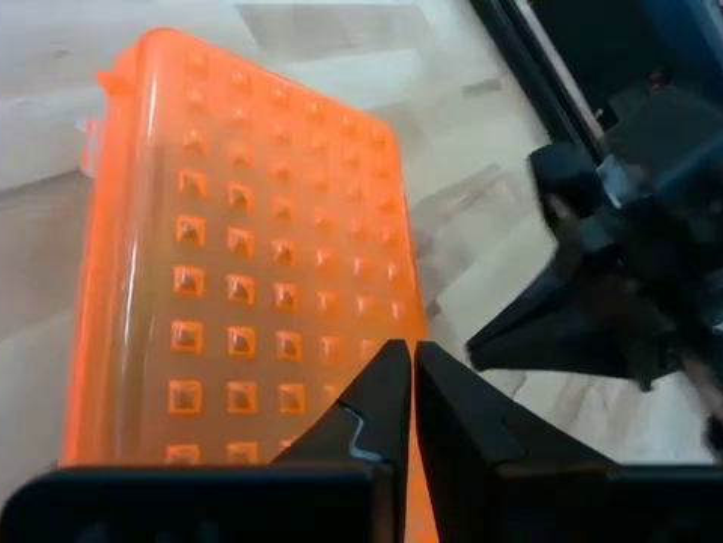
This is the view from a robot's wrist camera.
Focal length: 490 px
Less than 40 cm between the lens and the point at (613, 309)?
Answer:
Yes.
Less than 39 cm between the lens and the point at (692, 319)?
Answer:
Yes.
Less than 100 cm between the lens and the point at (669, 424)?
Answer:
Yes.
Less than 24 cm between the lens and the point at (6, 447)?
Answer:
Yes.
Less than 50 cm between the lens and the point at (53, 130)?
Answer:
Yes.
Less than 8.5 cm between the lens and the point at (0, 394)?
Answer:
No.
